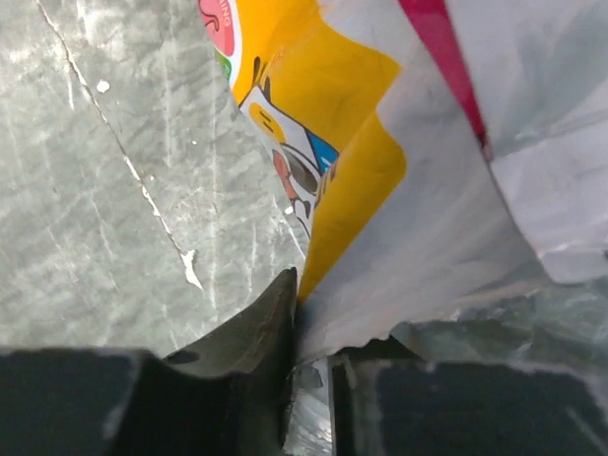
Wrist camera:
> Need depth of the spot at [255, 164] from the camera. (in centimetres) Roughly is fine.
30cm
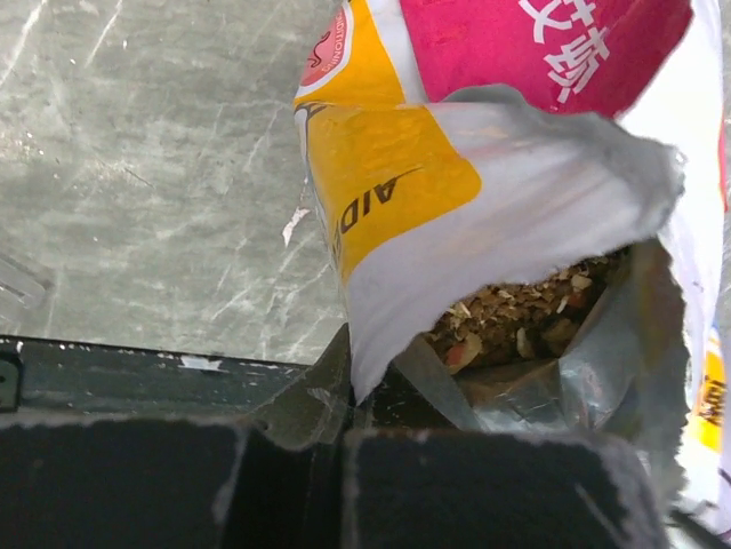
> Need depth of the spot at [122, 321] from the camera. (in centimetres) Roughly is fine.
36cm
